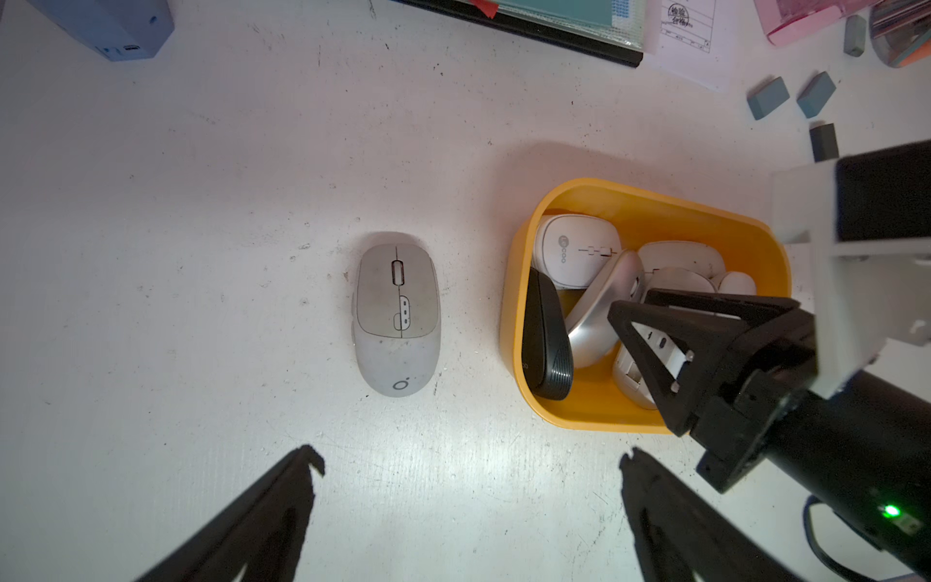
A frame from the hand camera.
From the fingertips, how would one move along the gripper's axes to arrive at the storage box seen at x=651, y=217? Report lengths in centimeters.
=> 14.7 right, 1.7 up, 19.2 forward
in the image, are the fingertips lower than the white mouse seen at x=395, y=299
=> yes
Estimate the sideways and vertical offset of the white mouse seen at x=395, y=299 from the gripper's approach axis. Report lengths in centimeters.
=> 5.0 left, 2.3 down
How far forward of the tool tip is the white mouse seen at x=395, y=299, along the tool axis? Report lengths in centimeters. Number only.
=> 13.7
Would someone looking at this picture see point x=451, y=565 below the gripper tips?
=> yes
